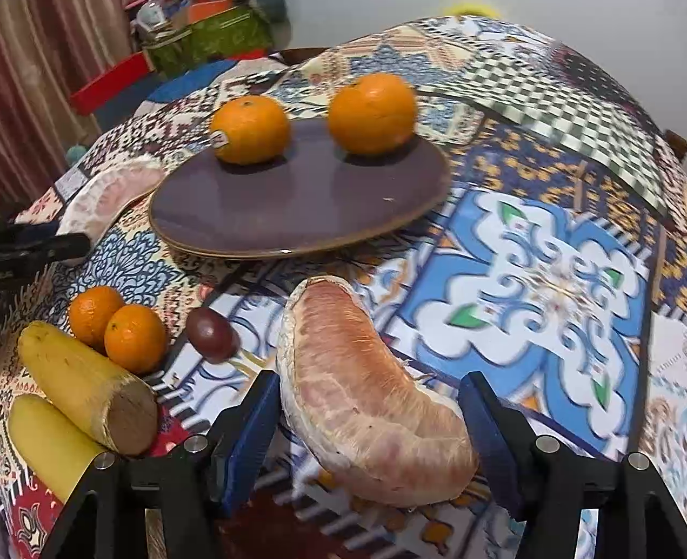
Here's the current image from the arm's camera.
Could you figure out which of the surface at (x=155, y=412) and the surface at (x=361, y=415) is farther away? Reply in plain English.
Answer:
The surface at (x=155, y=412) lies farther out.
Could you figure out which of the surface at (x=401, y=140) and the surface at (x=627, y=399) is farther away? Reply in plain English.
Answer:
The surface at (x=401, y=140) lies farther out.
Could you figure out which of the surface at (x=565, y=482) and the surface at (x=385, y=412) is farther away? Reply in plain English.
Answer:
The surface at (x=385, y=412) lies farther out.
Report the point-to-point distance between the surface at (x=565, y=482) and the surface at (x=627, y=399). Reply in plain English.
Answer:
4.2 inches or so.
